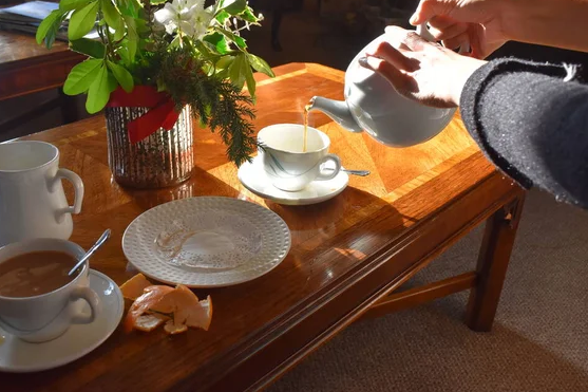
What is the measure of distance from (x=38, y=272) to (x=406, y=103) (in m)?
0.49

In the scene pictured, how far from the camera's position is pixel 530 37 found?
102 centimetres

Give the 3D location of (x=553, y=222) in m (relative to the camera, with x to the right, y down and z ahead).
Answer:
(0.86, 0.09, 2.05)

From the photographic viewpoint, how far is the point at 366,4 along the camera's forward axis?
227 cm

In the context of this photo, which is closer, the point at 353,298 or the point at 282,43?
the point at 353,298

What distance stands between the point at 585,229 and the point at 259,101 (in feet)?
4.14

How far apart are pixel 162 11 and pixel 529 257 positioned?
1.43m

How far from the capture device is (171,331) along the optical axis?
66cm

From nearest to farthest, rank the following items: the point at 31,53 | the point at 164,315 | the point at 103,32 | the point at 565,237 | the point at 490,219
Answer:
the point at 164,315 → the point at 103,32 → the point at 490,219 → the point at 31,53 → the point at 565,237

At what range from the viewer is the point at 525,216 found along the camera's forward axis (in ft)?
6.85

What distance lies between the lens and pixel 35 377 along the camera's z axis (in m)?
0.59

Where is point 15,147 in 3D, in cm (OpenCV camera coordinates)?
(-36, -6, 81)

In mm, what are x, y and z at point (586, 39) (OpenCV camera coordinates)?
(475, -254, 1007)

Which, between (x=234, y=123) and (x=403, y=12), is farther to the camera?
(x=403, y=12)

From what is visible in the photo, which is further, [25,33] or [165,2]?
[25,33]

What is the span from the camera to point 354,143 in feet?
3.85

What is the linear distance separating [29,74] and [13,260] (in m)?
1.14

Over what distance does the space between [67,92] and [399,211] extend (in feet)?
1.64

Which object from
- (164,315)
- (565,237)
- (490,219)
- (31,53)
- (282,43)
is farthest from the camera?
(282,43)

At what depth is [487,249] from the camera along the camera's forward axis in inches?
54.6

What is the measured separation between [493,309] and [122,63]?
1.07 meters

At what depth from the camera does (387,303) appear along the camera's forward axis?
4.10 feet

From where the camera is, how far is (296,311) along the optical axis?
0.72 meters
